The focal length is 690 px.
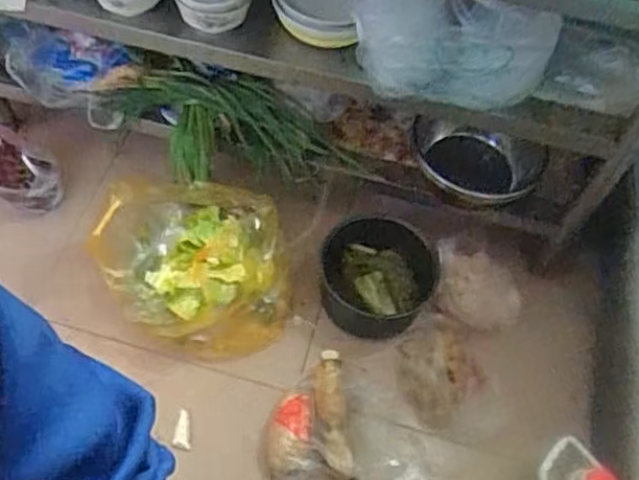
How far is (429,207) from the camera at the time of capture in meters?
1.515

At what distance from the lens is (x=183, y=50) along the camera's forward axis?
1.392 m

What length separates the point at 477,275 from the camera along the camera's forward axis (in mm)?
1545

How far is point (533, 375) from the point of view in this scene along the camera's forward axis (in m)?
1.506

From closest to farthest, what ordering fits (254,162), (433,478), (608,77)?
(608,77) → (433,478) → (254,162)

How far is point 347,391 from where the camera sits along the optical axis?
1396 mm

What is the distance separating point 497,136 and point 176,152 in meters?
0.705

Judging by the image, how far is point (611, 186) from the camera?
141.7cm

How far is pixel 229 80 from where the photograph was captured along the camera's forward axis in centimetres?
144.0

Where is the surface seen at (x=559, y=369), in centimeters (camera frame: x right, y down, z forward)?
(51.3, 27.7, 151.5)

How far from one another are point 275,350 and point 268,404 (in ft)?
0.374

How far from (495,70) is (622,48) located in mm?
215

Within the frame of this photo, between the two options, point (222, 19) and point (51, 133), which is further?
point (51, 133)

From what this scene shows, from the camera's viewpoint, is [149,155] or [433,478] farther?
[149,155]

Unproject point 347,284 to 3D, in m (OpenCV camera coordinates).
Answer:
(0.060, 0.099, 1.532)

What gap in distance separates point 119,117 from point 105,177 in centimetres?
18.4

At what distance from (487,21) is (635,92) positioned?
32.4 centimetres

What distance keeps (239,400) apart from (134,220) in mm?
439

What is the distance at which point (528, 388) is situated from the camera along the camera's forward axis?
1.492m

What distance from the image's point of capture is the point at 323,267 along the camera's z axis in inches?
60.95

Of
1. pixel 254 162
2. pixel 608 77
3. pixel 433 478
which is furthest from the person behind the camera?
pixel 254 162

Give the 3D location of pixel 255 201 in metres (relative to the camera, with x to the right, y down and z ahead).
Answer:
(-0.130, -0.078, 1.380)
